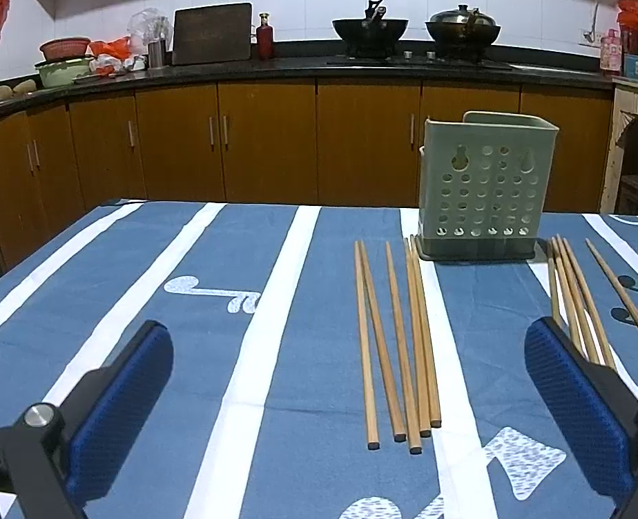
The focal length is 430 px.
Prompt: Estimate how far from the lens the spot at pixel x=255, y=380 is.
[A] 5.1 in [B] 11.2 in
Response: [B] 11.2 in

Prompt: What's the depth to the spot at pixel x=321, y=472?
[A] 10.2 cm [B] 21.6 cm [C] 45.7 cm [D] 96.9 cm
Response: [B] 21.6 cm

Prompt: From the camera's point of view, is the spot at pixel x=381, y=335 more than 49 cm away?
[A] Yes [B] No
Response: [B] No

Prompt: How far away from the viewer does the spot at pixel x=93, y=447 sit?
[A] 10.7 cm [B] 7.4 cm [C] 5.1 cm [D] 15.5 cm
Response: [B] 7.4 cm

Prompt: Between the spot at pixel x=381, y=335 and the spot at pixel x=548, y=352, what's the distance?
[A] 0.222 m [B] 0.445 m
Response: [A] 0.222 m

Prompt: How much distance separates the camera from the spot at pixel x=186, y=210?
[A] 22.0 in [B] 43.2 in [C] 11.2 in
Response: [A] 22.0 in

